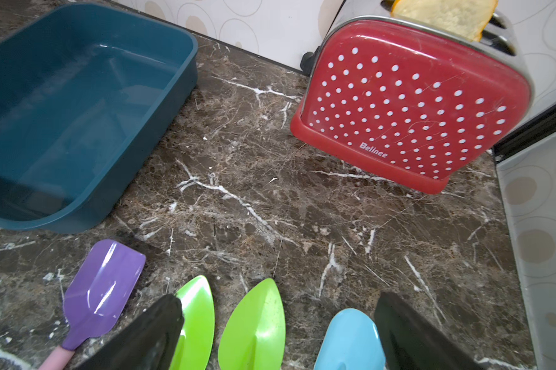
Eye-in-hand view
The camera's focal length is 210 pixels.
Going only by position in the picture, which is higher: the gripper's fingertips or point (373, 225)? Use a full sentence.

Point (373, 225) is higher in the picture.

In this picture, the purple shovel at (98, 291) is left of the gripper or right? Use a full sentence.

To line up with the purple shovel at (98, 291), the gripper must shift left.

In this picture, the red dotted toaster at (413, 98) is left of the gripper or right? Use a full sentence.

To line up with the red dotted toaster at (413, 98), the gripper must shift right.

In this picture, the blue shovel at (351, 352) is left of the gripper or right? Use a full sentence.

To line up with the blue shovel at (351, 352), the gripper must shift right.

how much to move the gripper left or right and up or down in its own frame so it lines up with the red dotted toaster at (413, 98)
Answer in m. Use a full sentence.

To line the gripper up with the red dotted toaster at (413, 98) in its own frame, it should move 0.158m to the right and 0.063m up.

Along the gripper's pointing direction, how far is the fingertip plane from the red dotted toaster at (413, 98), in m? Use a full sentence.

Depth-wise, along the approach, the red dotted toaster at (413, 98) lies in front of the fingers by 0.204m.

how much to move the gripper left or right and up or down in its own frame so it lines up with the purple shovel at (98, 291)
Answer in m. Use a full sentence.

In the gripper frame, pointing the fingers straight at the purple shovel at (98, 291) calls for a shift of 0.205m to the left and 0.117m down.

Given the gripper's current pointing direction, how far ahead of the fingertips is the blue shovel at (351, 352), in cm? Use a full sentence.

For the fingertips to be even with the blue shovel at (351, 352), the arm must advance 7.1cm.

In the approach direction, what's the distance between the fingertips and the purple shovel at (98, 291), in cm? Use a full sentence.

Only counting the approach direction, the purple shovel at (98, 291) is forward of the fingertip plane by 9.6cm.

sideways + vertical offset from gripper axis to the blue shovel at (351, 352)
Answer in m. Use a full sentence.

To center the blue shovel at (351, 352) on the tool axis, the gripper moves 0.081m to the right and 0.176m down.

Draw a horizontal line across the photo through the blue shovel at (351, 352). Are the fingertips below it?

No.

